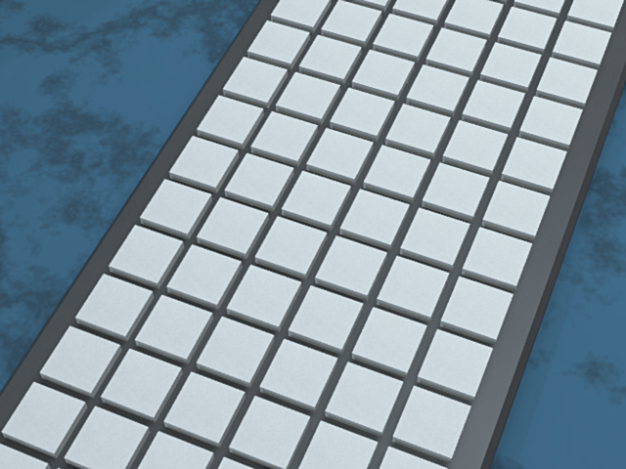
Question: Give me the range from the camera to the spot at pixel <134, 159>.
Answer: about 14.2 inches

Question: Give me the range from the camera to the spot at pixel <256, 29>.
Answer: about 14.8 inches

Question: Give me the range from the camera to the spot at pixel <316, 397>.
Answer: about 11.3 inches

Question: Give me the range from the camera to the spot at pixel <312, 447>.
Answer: about 11.0 inches

